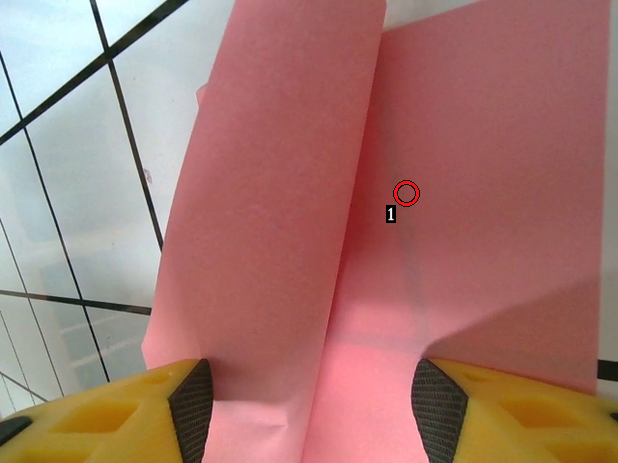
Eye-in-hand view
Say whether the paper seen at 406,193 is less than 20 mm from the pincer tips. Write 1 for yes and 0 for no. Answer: 0
